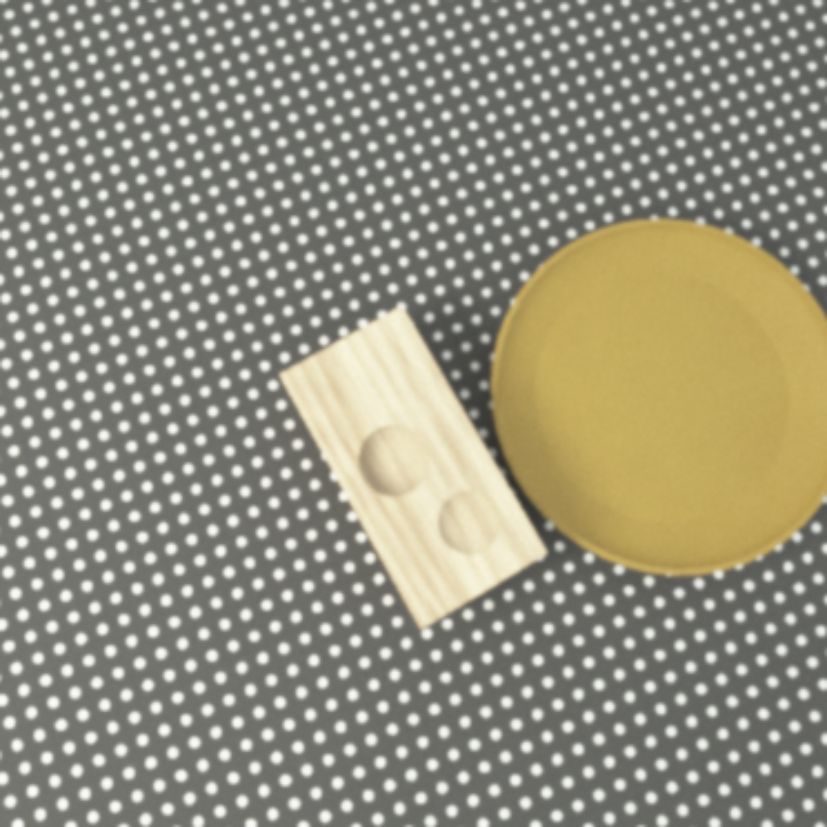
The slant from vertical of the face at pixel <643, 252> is 67 degrees.
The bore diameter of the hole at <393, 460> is 0.036 metres.
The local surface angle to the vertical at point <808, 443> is 66 degrees.
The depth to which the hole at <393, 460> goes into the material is 0.013 metres.
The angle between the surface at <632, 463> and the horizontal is 0 degrees.
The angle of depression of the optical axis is 84 degrees.
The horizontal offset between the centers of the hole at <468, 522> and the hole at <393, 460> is 0.049 metres.
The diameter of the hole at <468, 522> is 0.031 metres.
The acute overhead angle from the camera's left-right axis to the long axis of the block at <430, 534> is 60 degrees.
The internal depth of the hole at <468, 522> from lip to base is 0.007 metres.
